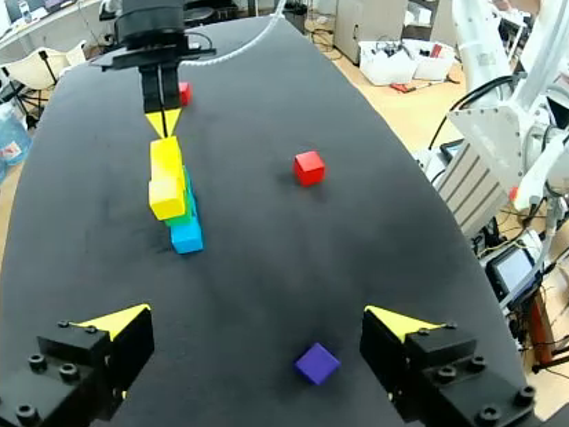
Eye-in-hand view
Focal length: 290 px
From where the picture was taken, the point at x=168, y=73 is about 28.8 cm away.
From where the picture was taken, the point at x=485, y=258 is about 83.4 cm away.
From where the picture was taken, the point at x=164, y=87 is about 29.1 cm away.
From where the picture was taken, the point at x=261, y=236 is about 34.6 cm away.
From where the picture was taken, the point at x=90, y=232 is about 33.4 cm away.
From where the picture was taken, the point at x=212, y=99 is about 48.8 cm away.
